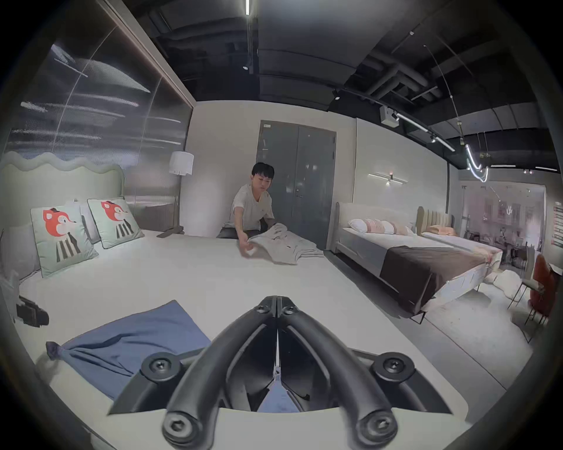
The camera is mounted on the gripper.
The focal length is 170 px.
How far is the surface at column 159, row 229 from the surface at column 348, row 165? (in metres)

3.44 metres

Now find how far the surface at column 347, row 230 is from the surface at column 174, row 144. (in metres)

3.21 metres

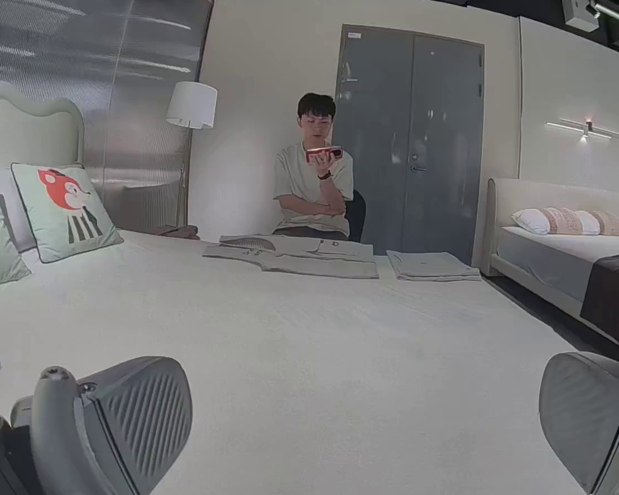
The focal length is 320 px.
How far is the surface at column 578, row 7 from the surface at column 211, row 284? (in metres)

4.29 metres

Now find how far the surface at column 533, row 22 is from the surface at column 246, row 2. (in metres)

3.08 metres

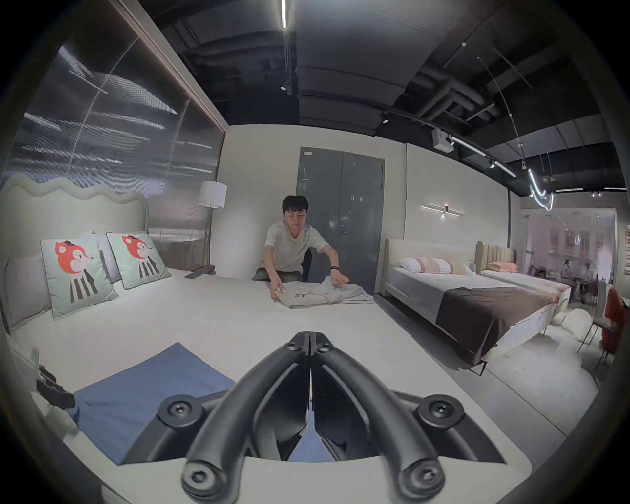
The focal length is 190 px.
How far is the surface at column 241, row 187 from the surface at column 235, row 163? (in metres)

0.45 metres

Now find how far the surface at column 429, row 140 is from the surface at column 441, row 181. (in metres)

0.90 metres

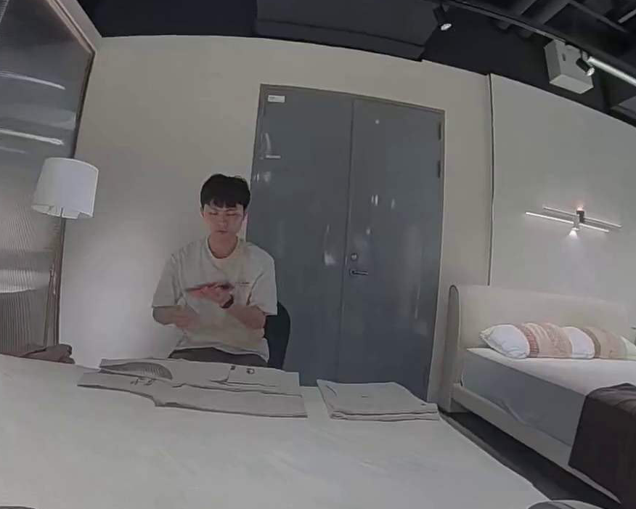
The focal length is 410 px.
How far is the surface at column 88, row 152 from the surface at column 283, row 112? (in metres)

1.48 metres

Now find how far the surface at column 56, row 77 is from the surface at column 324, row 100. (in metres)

1.94 metres

